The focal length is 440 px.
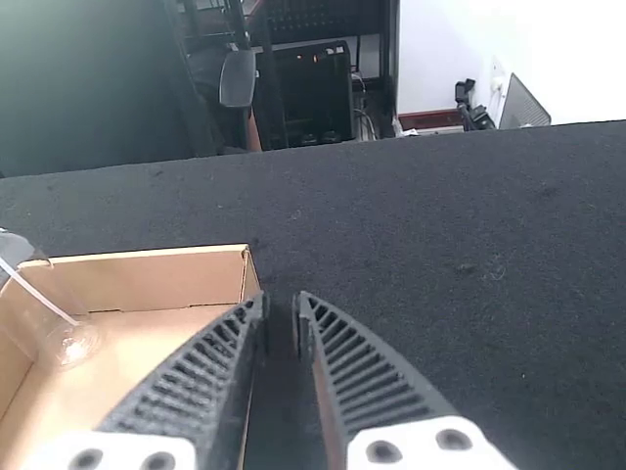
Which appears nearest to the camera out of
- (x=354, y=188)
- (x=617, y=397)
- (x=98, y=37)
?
(x=617, y=397)

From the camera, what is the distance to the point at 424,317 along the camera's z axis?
0.269 metres

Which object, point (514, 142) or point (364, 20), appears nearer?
point (514, 142)

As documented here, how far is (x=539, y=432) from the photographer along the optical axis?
21.6 cm

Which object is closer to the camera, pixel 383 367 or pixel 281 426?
pixel 383 367

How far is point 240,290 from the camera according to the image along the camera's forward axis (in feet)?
0.891

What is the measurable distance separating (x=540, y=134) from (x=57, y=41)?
0.556 metres

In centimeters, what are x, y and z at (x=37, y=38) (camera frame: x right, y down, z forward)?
(-32.9, -23.3, 54.2)

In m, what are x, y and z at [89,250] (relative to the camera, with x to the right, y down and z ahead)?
(-0.173, 0.016, 0.355)

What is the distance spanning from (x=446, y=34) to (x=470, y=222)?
5.344 ft

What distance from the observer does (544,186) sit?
0.338 metres

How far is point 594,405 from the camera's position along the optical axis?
221mm

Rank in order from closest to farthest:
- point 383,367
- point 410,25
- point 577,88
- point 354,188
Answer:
point 383,367, point 354,188, point 577,88, point 410,25

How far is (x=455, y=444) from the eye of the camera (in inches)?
3.02

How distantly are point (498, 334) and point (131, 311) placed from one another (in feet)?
0.754

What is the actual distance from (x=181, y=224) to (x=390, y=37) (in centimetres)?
184.0

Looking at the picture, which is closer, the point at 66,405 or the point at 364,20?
the point at 66,405

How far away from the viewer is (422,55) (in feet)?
5.932

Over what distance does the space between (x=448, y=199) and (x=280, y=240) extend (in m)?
0.133

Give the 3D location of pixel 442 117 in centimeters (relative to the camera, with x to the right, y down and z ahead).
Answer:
(55.9, -46.4, 183.3)

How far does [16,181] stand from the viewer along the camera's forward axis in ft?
1.465

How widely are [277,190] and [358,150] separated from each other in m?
0.085

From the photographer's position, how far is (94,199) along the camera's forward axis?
15.80 inches
